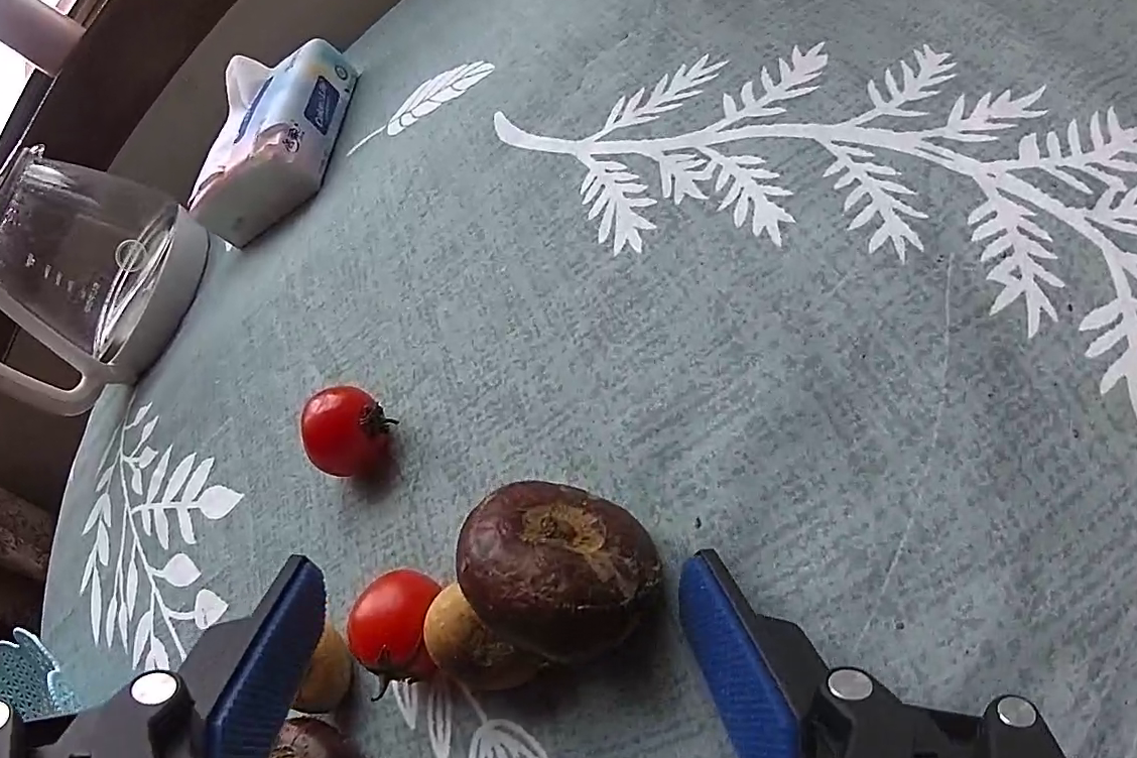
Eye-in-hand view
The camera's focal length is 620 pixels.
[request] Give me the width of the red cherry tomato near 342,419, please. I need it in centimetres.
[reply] 2.9 cm
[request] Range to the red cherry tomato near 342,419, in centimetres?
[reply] 18.8 cm
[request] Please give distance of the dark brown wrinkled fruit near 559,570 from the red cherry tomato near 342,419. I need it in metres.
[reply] 0.103 m
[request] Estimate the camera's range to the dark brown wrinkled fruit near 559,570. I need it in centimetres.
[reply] 10.8 cm
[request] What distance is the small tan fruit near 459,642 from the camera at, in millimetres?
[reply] 124 mm
